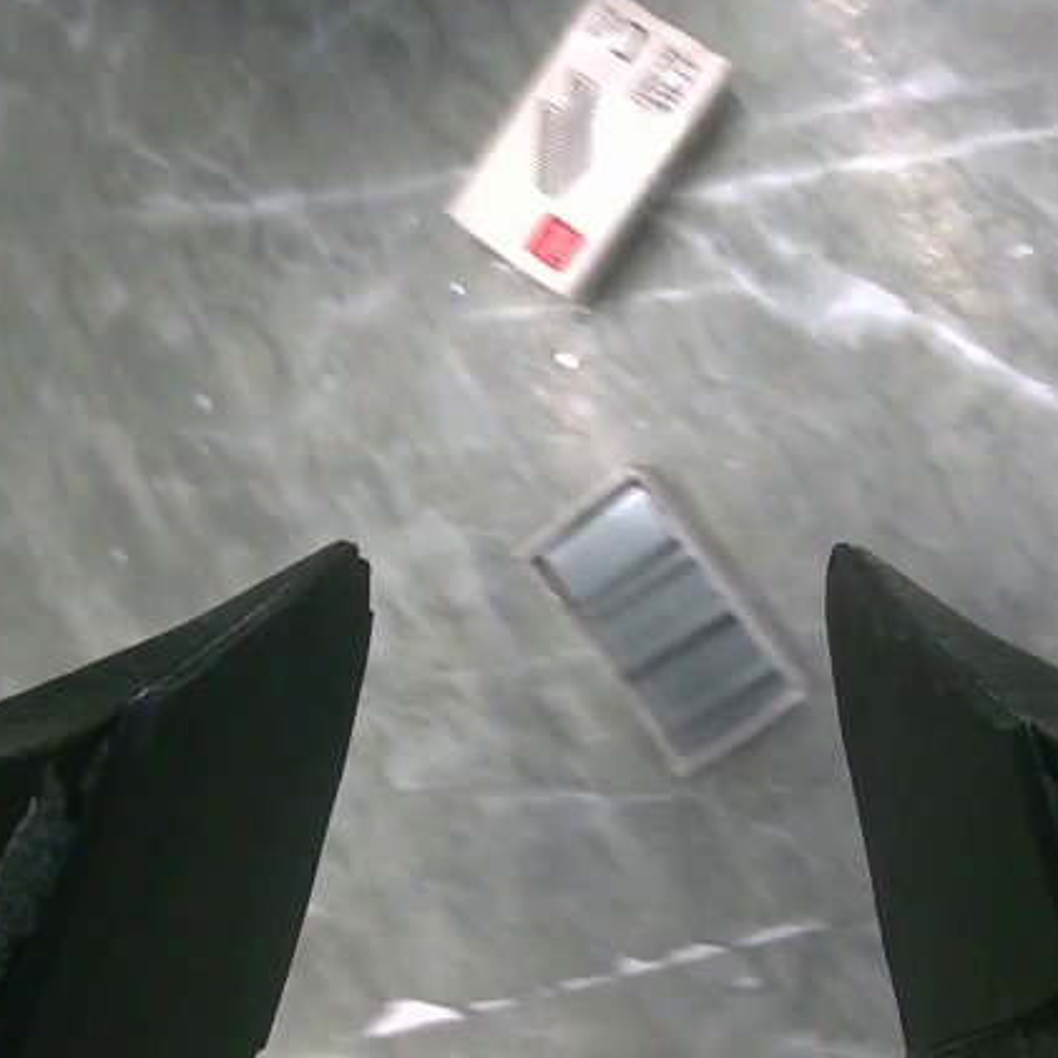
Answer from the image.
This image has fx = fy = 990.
The camera is separated from the small white cardboard staple box by 18.5 centimeters.
The actual length of the small white cardboard staple box is close to 5.3 centimeters.
To grasp the small white cardboard staple box, the gripper must open about 3.2 centimeters.
